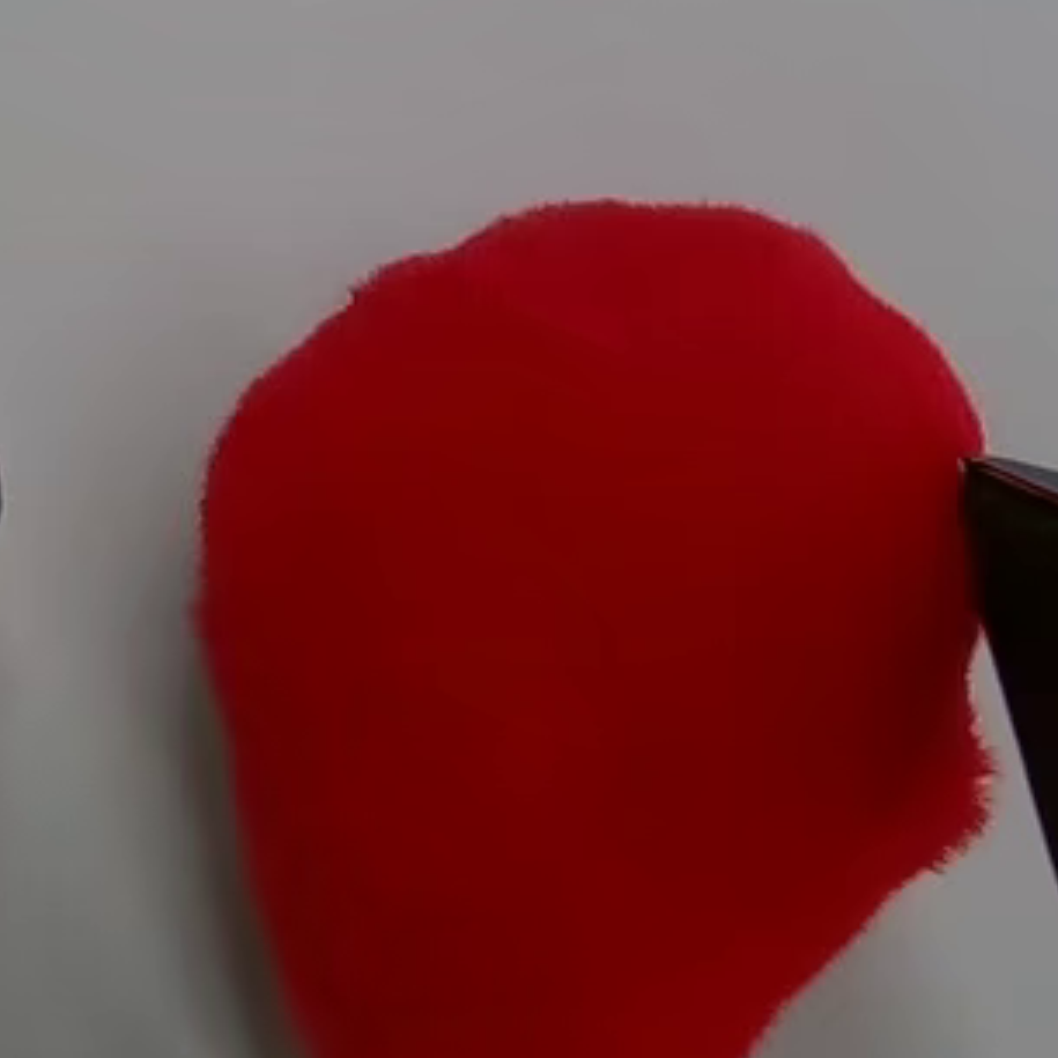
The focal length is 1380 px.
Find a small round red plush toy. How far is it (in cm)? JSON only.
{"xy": [591, 622], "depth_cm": 8.8}
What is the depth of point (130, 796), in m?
0.110
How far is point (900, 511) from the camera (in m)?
0.092
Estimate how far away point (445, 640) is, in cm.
9.2
